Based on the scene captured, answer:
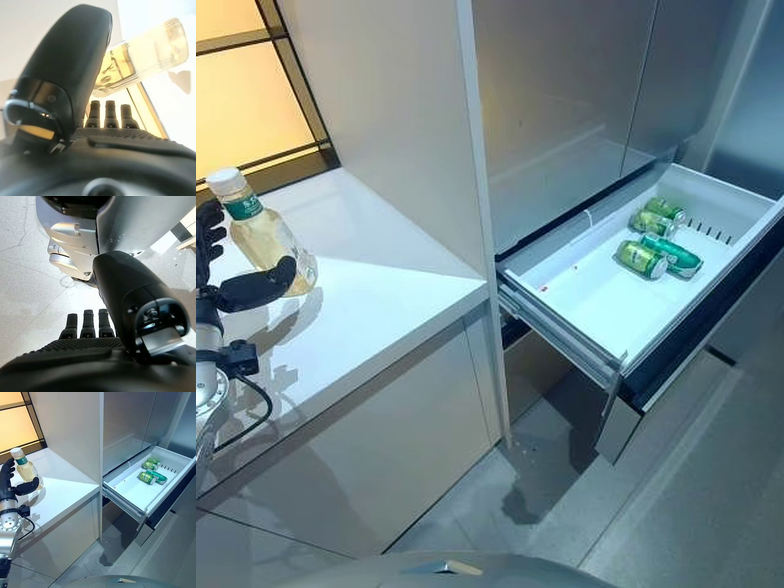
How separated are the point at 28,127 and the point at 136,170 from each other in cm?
5.0

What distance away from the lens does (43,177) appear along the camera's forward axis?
4.5 cm

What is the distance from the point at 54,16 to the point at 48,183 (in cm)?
39.4

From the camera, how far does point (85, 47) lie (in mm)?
66

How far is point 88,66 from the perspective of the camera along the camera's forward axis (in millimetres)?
68

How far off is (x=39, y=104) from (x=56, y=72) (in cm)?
1.6

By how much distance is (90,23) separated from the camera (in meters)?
0.073

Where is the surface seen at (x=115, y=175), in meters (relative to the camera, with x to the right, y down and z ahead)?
(0.006, 0.029, 0.046)

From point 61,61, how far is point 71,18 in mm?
30

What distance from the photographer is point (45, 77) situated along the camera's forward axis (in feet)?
0.173

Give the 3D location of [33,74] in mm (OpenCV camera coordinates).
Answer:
(-28, -11, 53)

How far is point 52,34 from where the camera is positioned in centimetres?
6.2

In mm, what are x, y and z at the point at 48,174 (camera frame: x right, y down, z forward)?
(-19, 29, 46)

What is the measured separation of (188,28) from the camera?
0.123m

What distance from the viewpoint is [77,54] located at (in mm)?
62

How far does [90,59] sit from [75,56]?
11 mm

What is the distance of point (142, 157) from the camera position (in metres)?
0.053
